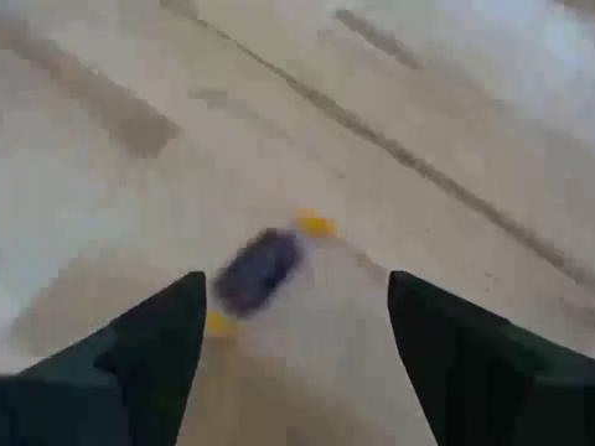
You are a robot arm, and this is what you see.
### Quick one: depth of the spot at pixel column 455, row 123? Answer in centimeters.
16.3

### Given the spot at pixel column 46, row 139 and the spot at pixel column 181, row 359, return the one closer to the camera.
spot at pixel column 181, row 359

### Tell me how far into the scene the spot at pixel column 351, row 201 sits, measured from the camera. Answer in centimeters.
14.5

